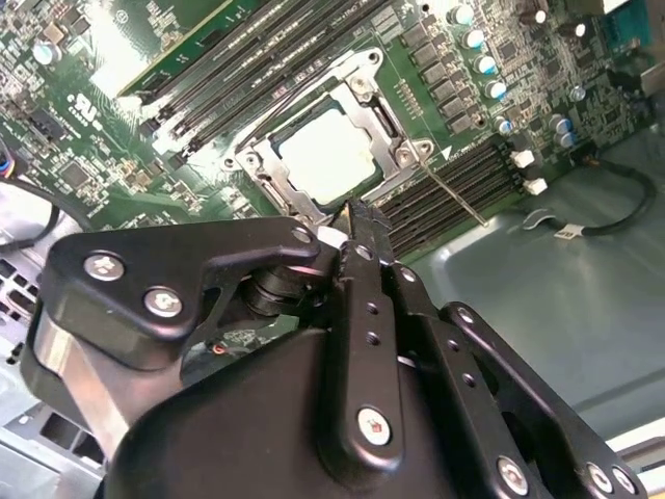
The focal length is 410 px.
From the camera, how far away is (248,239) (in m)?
0.10

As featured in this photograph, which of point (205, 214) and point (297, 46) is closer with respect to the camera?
point (297, 46)

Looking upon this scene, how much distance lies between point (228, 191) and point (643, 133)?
23.7 centimetres

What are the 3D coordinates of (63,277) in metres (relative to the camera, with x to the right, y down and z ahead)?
(-0.042, 0.005, 0.064)

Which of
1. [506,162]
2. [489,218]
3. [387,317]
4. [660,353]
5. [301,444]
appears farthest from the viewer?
[489,218]

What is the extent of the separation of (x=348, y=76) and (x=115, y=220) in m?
0.16

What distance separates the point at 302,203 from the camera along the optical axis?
0.771ft

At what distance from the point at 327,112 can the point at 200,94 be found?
65 mm

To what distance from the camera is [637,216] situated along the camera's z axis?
19.1 cm

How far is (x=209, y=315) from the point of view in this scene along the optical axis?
93mm

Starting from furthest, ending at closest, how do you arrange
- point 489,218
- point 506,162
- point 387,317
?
point 489,218, point 506,162, point 387,317

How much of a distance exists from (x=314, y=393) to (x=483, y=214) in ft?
0.69

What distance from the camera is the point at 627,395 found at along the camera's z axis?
0.472 ft

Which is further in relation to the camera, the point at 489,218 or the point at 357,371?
the point at 489,218

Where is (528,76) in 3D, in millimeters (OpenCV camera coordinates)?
(103, -89, 213)

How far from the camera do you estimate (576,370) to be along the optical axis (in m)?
0.16

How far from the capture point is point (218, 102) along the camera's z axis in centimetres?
20.9

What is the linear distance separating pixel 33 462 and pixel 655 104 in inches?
15.41

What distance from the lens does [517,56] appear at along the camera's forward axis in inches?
8.17

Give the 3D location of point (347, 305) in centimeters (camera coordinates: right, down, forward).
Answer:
(0.4, 1.3, 9.0)

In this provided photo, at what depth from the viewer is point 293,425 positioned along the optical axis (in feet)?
0.21

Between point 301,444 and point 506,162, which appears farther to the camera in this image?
point 506,162

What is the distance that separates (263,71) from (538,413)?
185mm
